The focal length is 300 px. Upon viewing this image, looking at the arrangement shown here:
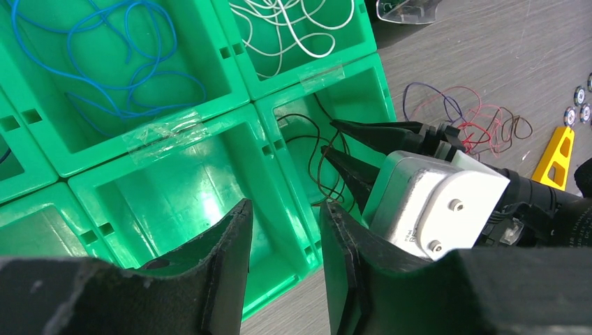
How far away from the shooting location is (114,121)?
0.24m

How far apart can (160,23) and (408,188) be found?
235 millimetres

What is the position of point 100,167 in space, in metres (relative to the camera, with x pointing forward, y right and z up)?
(0.172, -0.112, 0.000)

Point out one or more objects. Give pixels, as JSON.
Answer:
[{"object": "blue cable", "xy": [105, 63]}]

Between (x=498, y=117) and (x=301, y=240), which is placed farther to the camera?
(x=498, y=117)

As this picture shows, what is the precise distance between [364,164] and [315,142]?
0.247 ft

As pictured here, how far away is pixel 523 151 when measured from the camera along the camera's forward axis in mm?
515

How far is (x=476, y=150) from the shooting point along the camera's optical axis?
1.487 ft

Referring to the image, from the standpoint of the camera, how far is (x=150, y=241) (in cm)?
25.9

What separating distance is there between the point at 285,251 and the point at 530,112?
1.640 feet

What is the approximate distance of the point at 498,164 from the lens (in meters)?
0.48

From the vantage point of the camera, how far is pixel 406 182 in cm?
12.0

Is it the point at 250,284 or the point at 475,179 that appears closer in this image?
the point at 475,179

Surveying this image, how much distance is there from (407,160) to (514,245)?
0.360 ft

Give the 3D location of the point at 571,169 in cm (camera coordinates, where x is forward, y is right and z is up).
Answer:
(59.9, 55.3, -0.2)

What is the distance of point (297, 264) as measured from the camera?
0.27m

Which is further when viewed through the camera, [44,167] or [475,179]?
[44,167]

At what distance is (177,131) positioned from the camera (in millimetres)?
187
